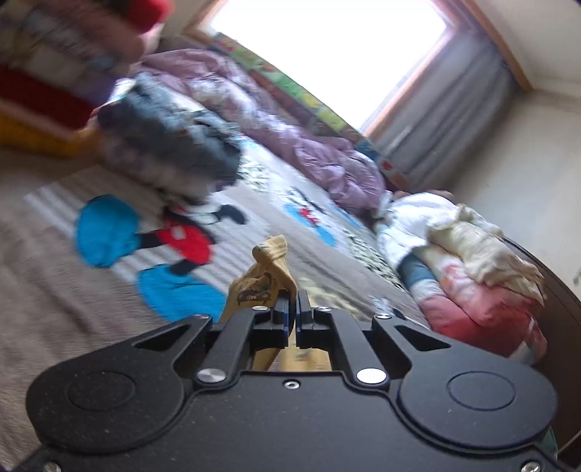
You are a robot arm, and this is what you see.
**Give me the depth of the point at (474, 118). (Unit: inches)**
63.0 inches

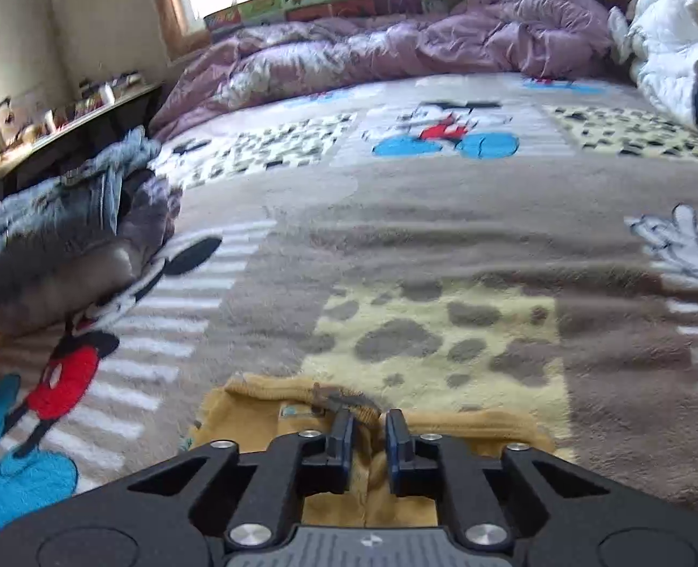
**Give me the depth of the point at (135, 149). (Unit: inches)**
14.4 inches

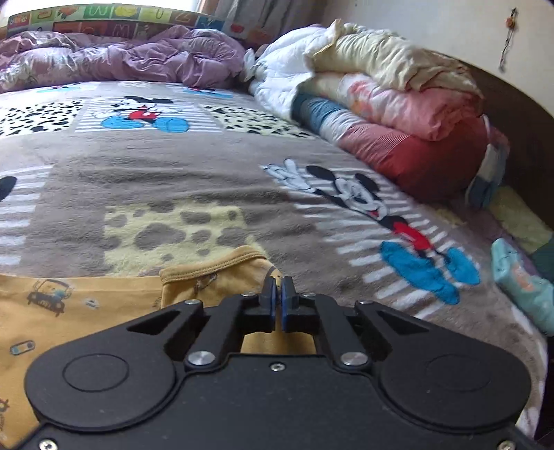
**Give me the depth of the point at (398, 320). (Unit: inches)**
3.1 inches

